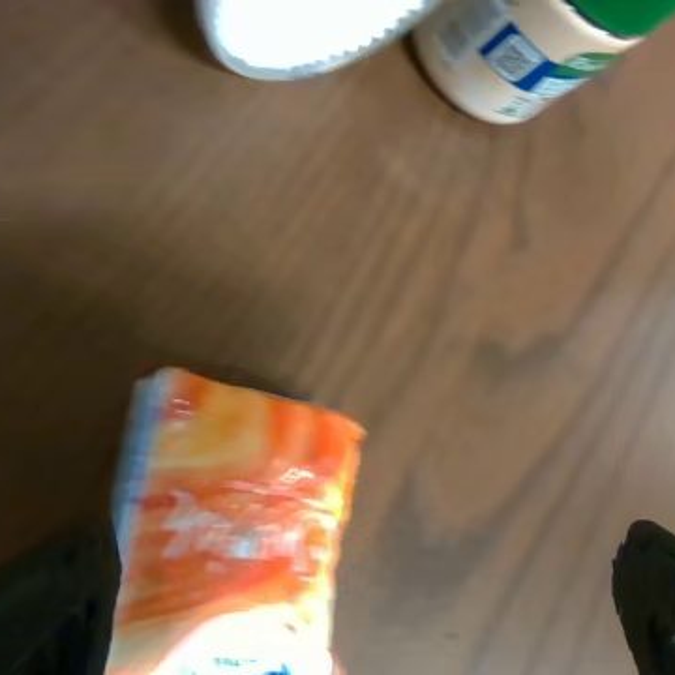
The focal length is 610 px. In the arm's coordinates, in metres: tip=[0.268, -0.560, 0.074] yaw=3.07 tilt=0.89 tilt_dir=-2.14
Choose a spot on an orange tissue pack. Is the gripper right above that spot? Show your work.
Orange tissue pack: pixel (239, 465)
Where the gripper would land: (257, 542)
Offset right in the image ≈ -0.005 m
Offset up in the image ≈ 0.017 m
Image right, in the arm's axes = (cos(yaw), sin(yaw)) = (cos(3.07), sin(3.07)) = (-0.997, 0.072)
Image up, in the arm's axes = (-sin(yaw), cos(yaw)) = (-0.072, -0.997)
Move = offset right × image right + offset up × image up = -0.005 × (-0.997, 0.072) + 0.017 × (-0.072, -0.997) = (0.004, -0.017) m
New position = tip + move = (0.268, -0.560) + (0.004, -0.017) = (0.272, -0.577) m
Distance to move = √(0.004² + (-0.017)²) = 0.017 m
Lined up (within 0.02 m)? 0.017 < 0.02, so yes
